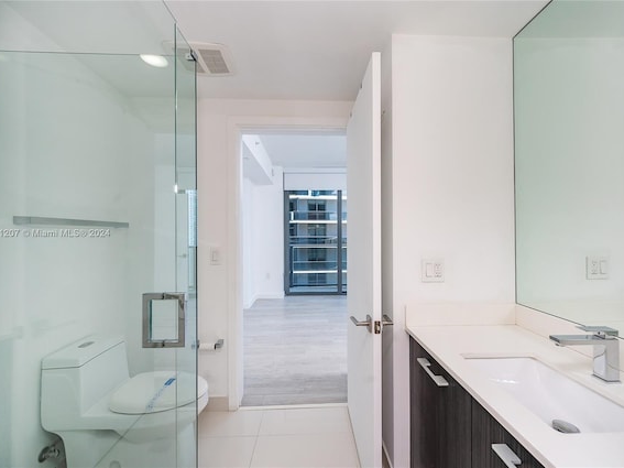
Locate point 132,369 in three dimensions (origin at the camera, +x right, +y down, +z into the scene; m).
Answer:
(-0.93, 0.70, 1.60)

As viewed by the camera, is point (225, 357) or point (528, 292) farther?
point (225, 357)

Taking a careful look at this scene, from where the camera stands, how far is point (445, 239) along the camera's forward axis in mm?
1487

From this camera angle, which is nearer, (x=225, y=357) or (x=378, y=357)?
(x=378, y=357)

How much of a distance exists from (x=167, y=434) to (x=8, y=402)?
748 mm

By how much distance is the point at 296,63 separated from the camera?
1.77m

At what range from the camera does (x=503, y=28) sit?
1.44m

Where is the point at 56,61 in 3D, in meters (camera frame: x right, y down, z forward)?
(-1.06, -0.72, 1.29)

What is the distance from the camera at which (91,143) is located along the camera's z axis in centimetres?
146

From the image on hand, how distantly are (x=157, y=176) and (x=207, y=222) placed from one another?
1.98ft

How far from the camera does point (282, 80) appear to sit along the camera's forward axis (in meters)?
1.97

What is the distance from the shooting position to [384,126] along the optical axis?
1.64 meters

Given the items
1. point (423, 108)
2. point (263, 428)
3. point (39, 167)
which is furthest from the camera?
point (263, 428)

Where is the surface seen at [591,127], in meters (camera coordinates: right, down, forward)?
(1.09, -0.42, 1.14)

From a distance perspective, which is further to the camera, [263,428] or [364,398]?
[263,428]

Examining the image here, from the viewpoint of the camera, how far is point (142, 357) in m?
1.61

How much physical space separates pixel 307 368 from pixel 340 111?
7.45ft

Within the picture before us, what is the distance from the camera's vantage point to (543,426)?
657mm

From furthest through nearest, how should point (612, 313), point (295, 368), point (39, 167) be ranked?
point (295, 368), point (39, 167), point (612, 313)

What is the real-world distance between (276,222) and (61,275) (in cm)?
477

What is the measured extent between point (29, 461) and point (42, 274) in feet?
2.51

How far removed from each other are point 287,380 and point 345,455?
0.98 meters

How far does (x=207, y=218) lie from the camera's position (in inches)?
87.2
